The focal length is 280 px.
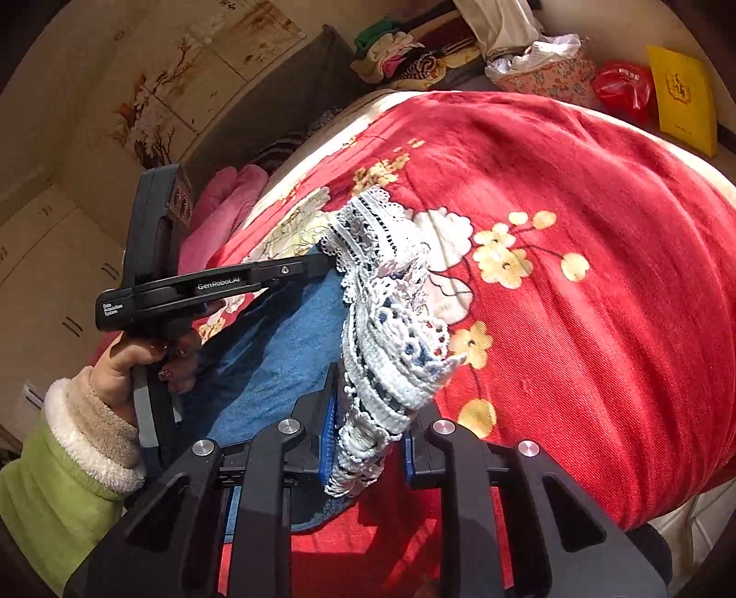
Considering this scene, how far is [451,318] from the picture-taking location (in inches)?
5.66

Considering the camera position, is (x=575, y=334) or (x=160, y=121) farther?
(x=160, y=121)

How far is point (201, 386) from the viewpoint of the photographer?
244mm

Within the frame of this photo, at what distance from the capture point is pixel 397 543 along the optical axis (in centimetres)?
9.1

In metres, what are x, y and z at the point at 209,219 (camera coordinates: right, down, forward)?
(-0.606, -0.322, 0.942)

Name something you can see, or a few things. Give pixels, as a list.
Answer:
- green sleeve [50,487]

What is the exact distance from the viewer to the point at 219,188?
1329mm

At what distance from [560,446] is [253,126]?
2.24 metres

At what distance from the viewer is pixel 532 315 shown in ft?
0.38

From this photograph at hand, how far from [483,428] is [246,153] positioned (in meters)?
2.21

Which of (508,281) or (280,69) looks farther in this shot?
(280,69)

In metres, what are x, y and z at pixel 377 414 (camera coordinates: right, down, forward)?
(0.004, 0.034, 0.082)

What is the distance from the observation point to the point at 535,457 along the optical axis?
0.06m

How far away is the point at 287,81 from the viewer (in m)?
1.49

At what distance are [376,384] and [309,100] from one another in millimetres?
2092

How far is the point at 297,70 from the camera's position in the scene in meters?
1.45

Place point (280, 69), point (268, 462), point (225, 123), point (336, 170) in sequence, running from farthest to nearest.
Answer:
point (225, 123) > point (280, 69) > point (336, 170) > point (268, 462)

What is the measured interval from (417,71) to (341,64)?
2.371ft
